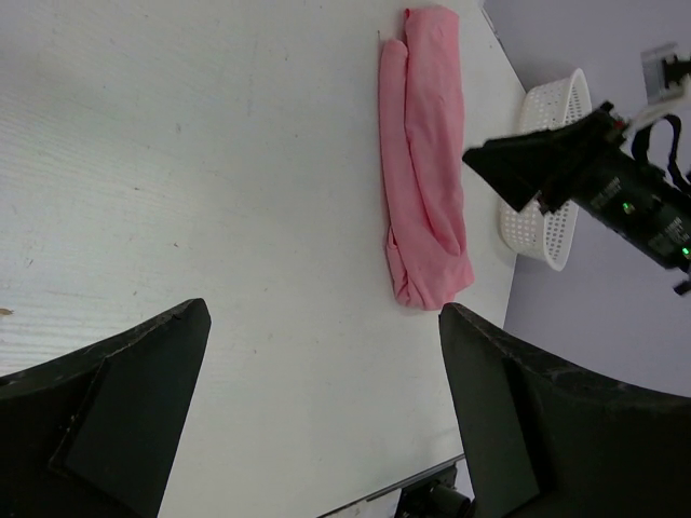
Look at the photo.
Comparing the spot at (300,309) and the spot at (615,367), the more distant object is the spot at (615,367).
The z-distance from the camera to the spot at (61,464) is 7.3 cm.
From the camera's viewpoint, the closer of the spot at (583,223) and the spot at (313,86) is the spot at (313,86).
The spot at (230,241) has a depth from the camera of 33.7 cm.
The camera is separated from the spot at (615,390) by 7.2 cm.
